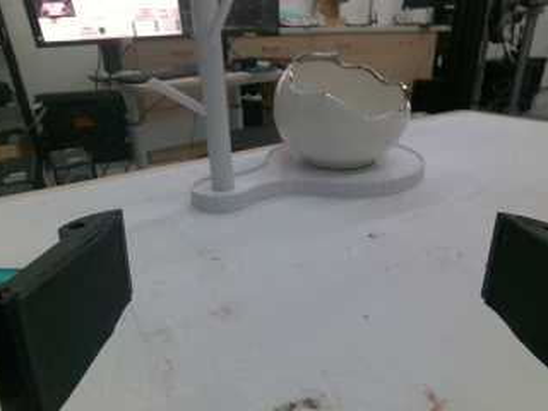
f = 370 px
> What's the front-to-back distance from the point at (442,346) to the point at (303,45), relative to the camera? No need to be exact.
approx. 264 cm
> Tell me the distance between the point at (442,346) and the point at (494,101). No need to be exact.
approx. 424 cm
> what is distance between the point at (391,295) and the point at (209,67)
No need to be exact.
approx. 21 cm
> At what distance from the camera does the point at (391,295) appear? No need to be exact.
approx. 21 cm
